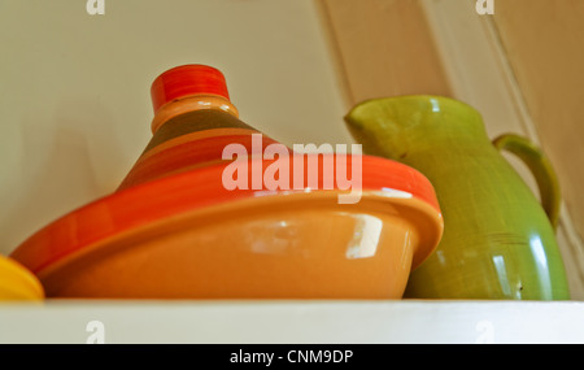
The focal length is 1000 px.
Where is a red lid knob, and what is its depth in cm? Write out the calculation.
Location: (187, 83)
Edge pixels: (151, 90), (223, 78)
Size in the image = sqrt((223 - 151)**2 + (90 - 78)**2) = 73 px
True size ~ 5.5 cm
Distance from the camera = focal length * true size / size in the image = 1000 * 5.5 / 73 = 75.3 cm
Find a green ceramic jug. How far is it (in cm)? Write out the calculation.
Location: (473, 200)
Edge pixels: (397, 99), (545, 299)
Size in the image = sqrt((545 - 397)**2 + (299 - 99)**2) = 249 px
True size ~ 19.5 cm
Distance from the camera = focal length * true size / size in the image = 1000 * 19.5 / 249 = 78.3 cm
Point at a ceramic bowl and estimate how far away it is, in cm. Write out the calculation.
Location: (242, 242)
Edge pixels: (16, 253), (440, 226)
Size in the image = sqrt((440 - 16)**2 + (253 - 226)**2) = 425 px
True size ~ 24.3 cm
Distance from the camera = focal length * true size / size in the image = 1000 * 24.3 / 425 = 57.2 cm
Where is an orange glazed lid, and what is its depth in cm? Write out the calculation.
Location: (206, 190)
Edge pixels: (12, 256), (421, 174)
Size in the image = sqrt((421 - 12)**2 + (256 - 174)**2) = 417 px
True size ~ 23.0 cm
Distance from the camera = focal length * true size / size in the image = 1000 * 23.0 / 417 = 55.2 cm
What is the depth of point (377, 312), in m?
0.54
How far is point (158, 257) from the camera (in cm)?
56.3
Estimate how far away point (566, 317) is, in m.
0.60
